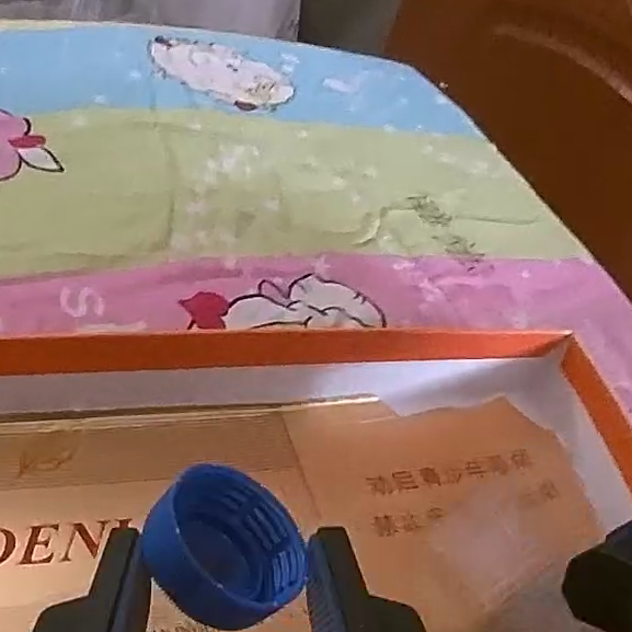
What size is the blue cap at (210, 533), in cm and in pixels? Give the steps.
Physical size ≈ 2.9 cm
Edge pixels: (169, 488), (279, 609)
Size in pixels = √((279 - 169)² + (609 - 488)²) = 164 px
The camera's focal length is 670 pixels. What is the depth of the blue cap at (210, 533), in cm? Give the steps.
Depth = focal length × physical size / size in pixels = 670 × 2.9 / 164 = 11.8 cm
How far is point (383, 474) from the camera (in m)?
0.205
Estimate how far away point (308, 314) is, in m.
0.254
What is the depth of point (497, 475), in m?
0.214
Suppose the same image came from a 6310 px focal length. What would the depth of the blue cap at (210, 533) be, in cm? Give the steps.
Depth = focal length × physical size / size in pixels = 6310 × 2.9 / 164 = 111.6 cm
